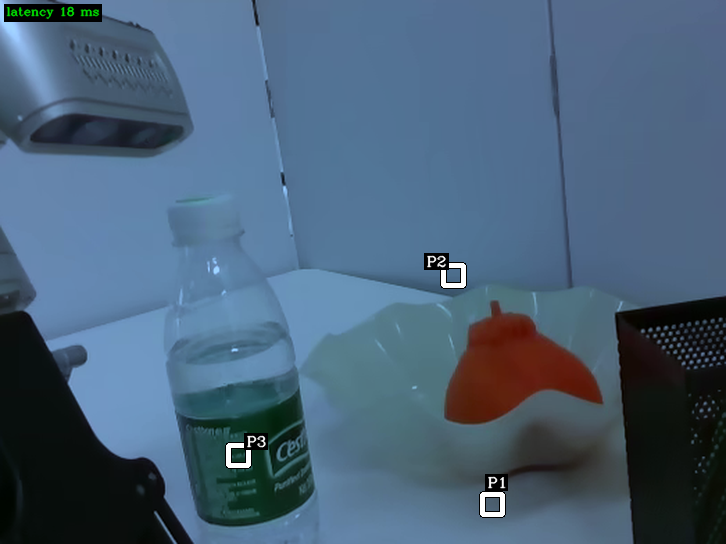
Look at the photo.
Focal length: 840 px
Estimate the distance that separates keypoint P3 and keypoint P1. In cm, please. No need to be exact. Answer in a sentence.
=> It comes to 14 centimetres.
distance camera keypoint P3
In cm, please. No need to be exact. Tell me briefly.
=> Close to 38 centimetres.
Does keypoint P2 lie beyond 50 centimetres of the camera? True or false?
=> True.
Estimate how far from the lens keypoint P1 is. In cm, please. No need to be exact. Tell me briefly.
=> About 43 centimetres from the camera.
